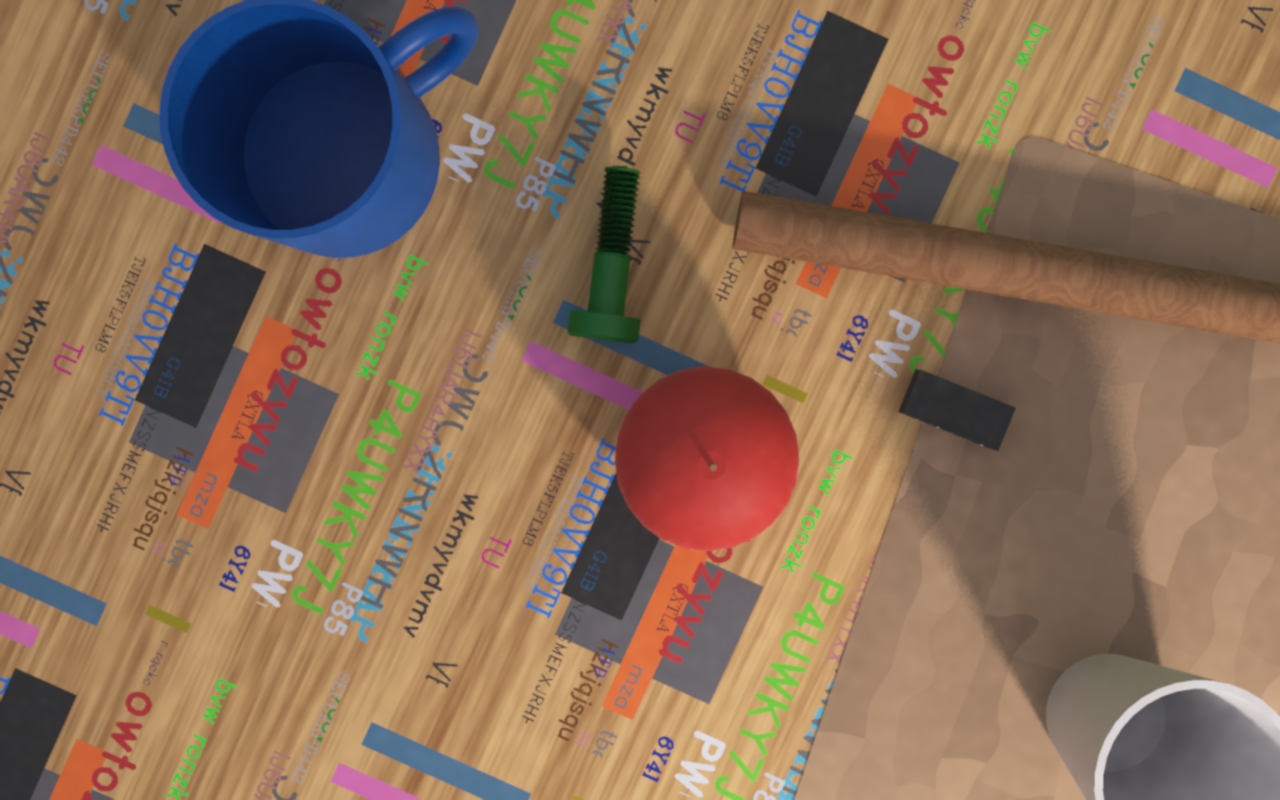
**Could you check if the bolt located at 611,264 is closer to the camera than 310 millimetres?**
No.

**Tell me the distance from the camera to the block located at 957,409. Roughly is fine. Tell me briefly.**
Depth: 563 millimetres.

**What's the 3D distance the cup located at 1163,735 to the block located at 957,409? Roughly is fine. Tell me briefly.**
171 millimetres

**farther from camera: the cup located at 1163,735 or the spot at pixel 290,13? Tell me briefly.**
The cup located at 1163,735, I'd say.

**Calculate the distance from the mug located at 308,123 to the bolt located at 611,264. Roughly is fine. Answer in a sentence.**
It's about 145 millimetres.

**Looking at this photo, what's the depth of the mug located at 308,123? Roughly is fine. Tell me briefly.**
Depth: 564 millimetres.

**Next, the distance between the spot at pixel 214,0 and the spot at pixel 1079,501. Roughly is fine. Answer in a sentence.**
I'd say 434 millimetres.

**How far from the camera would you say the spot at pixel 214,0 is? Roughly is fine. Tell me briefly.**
Approximately 566 millimetres.

